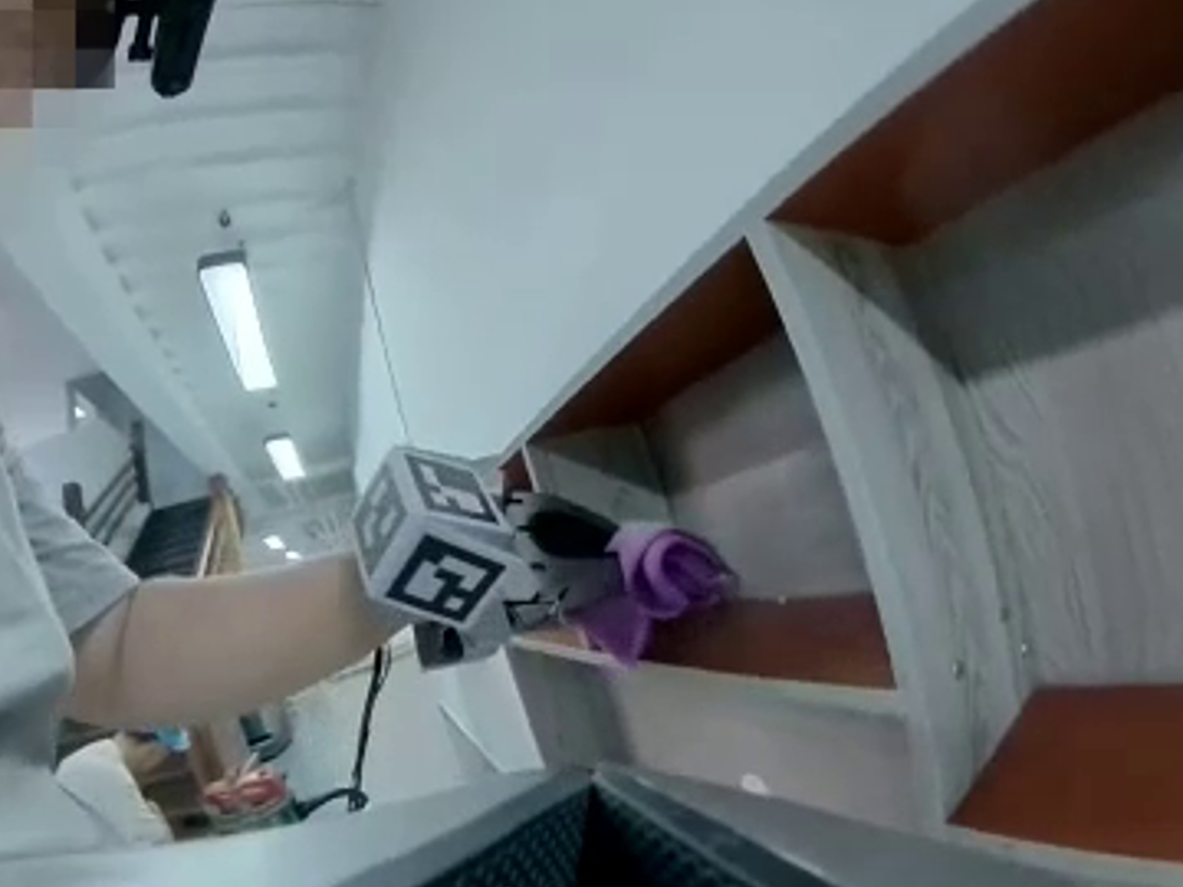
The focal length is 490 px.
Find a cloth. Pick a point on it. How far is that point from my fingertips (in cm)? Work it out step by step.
Where the fingertips would meet: at (573, 741), depth ≈ 10.7 cm
Cloth: at (678, 573), depth ≈ 36.9 cm
Forward = object depth - fingertip depth = 36.9 - 10.7 = 26.2 cm
Right of the fingertips ≈ 6.3 cm
Down from the fingertips ≈ -0.4 cm
Straight-line distance = √(forward² + right² + down²) = √(26.2² + 6.3² + (-0.4)²) = 26.9 cm
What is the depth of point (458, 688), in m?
1.962
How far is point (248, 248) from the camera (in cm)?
168.4
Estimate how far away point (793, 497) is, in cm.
36.2
